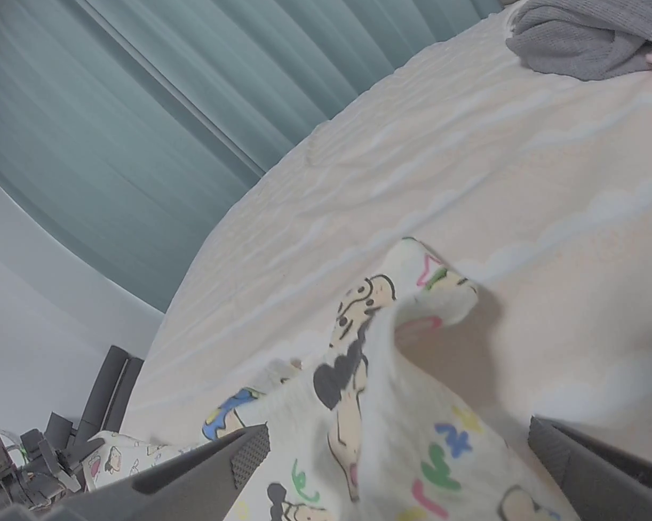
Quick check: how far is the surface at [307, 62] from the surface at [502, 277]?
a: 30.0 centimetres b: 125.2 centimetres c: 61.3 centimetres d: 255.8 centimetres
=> b
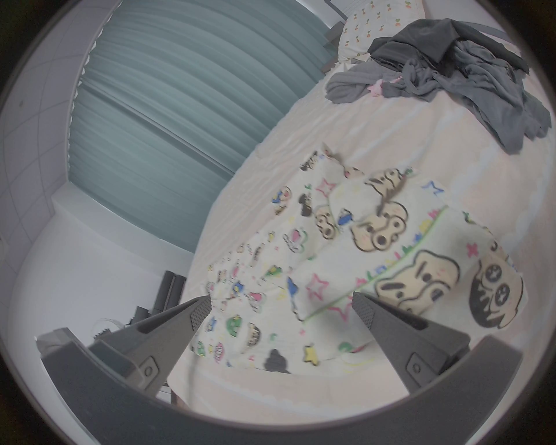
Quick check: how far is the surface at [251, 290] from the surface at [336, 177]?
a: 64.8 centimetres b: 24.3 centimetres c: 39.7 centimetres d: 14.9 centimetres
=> b
